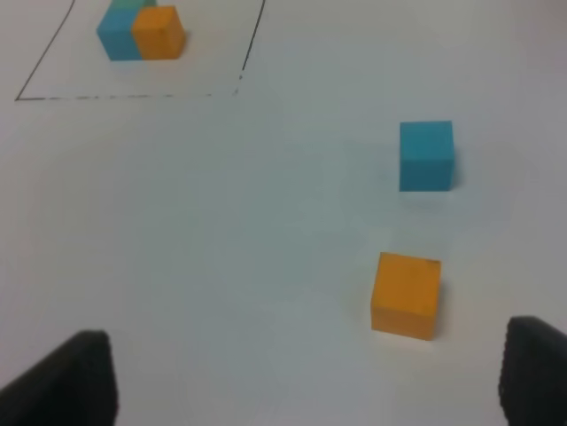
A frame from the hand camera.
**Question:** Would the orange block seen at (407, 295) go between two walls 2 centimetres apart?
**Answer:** no

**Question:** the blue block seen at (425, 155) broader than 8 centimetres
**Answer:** no

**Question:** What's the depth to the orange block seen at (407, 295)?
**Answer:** From the look of it, the orange block seen at (407, 295) is 34.5 centimetres from the camera.

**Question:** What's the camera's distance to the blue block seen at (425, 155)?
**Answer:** The blue block seen at (425, 155) lies at roughly 40.9 centimetres from the camera.

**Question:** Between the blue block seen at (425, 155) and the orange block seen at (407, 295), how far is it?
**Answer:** The orange block seen at (407, 295) and the blue block seen at (425, 155) are 12.0 centimetres apart.

